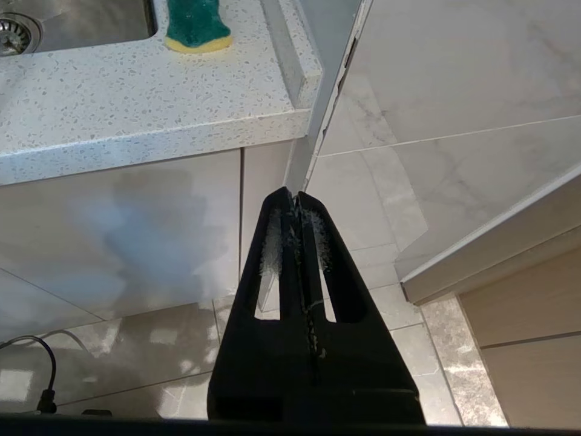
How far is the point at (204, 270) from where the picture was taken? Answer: Around 71.1 cm
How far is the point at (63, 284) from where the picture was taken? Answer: Around 60.3 cm
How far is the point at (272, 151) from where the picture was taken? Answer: Around 37.1 cm
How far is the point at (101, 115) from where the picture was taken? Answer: Around 28.6 cm
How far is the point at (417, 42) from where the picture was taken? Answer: Around 24.6 cm
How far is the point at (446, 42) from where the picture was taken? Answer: Around 25.2 cm
